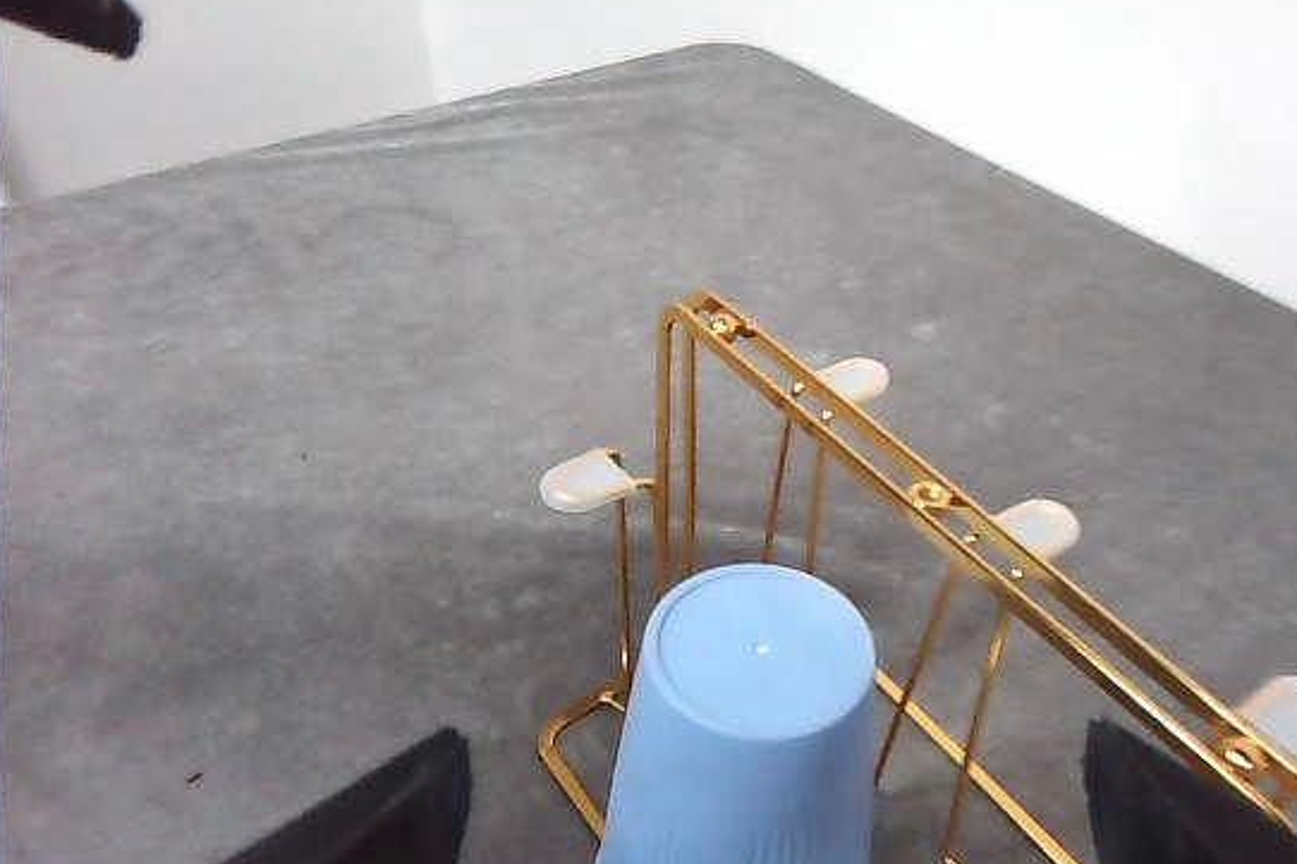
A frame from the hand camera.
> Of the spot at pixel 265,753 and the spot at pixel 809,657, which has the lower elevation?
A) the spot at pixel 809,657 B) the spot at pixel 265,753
B
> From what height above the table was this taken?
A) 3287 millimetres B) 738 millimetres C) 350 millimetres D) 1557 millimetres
C
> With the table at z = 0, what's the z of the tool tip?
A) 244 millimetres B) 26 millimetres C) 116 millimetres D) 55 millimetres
A
